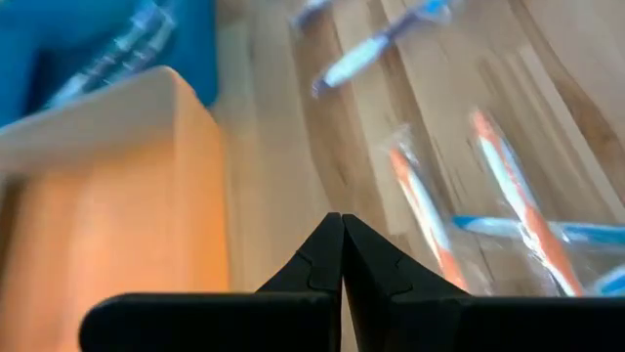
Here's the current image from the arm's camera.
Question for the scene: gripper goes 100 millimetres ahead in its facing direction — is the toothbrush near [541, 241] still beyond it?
No.
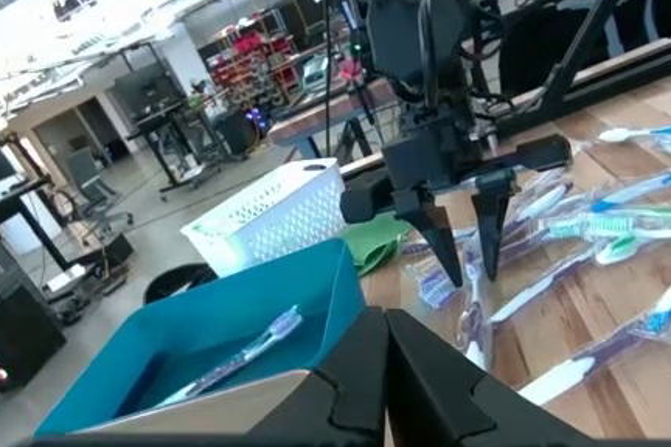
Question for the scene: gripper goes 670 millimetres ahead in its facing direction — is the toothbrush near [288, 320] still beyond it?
No.
